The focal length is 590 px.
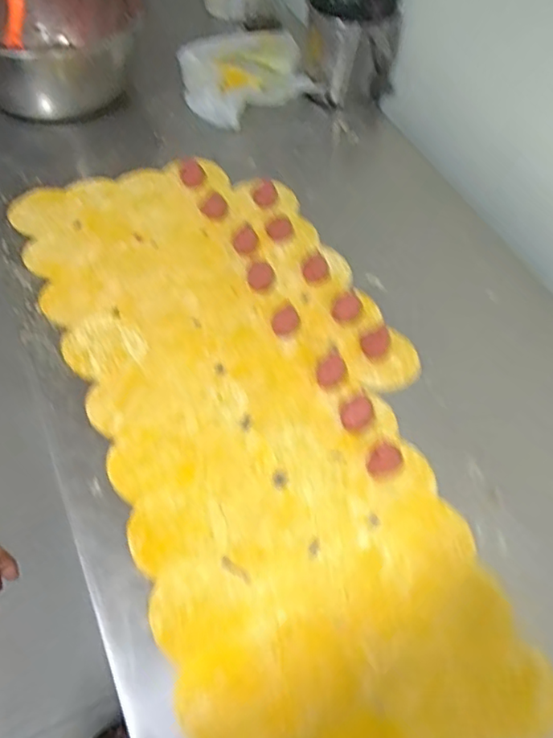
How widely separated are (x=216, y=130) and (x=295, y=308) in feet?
1.134

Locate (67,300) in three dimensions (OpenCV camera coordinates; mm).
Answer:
(-229, -76, 647)

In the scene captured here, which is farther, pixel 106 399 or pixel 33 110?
pixel 33 110

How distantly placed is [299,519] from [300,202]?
43.4 centimetres

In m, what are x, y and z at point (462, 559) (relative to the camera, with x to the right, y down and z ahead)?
(0.165, 0.169, 0.521)

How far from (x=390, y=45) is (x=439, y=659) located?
80.3 cm

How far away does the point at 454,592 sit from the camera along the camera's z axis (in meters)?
0.506

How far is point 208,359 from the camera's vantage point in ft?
2.068

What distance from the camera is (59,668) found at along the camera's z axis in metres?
1.161

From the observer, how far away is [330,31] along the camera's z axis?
84.2cm

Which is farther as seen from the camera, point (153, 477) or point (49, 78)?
point (49, 78)

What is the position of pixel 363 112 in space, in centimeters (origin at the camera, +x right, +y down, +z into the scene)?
(13.2, -39.0, 89.3)

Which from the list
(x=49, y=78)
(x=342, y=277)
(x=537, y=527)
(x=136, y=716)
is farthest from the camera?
(x=49, y=78)

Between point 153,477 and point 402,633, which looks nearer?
point 402,633

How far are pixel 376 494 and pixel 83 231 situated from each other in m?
0.459

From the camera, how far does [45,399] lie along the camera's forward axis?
0.588 metres

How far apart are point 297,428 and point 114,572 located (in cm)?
21.5

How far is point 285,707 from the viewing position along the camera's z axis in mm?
453

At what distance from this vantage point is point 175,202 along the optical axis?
753mm

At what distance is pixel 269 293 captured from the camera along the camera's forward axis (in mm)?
693

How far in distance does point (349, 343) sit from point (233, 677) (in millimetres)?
349

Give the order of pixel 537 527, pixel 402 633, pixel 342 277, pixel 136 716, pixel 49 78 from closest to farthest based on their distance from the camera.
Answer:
pixel 136 716
pixel 402 633
pixel 537 527
pixel 342 277
pixel 49 78

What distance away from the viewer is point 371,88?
0.881m
